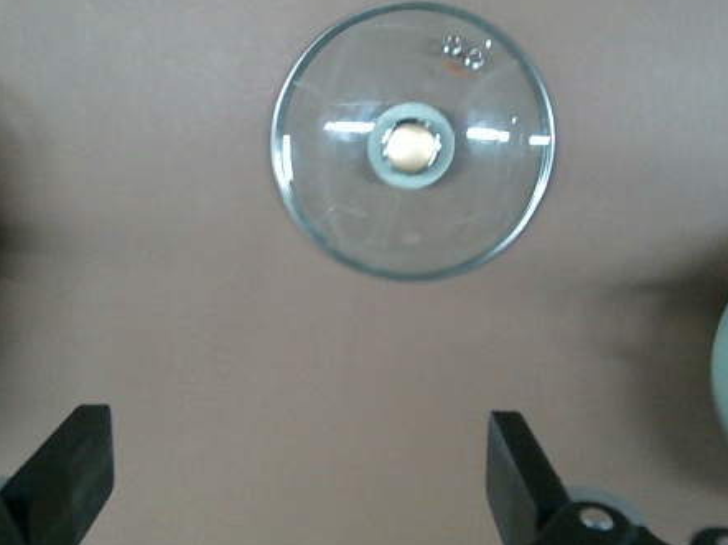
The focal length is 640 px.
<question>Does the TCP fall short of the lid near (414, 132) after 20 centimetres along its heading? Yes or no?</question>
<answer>yes</answer>
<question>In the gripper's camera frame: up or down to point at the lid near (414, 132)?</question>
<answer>up</answer>
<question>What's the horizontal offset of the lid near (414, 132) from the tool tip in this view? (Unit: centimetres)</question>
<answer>7.1 centimetres right</answer>
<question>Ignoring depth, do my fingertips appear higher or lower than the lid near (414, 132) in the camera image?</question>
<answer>lower</answer>
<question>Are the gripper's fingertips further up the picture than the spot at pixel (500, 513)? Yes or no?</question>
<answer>yes</answer>
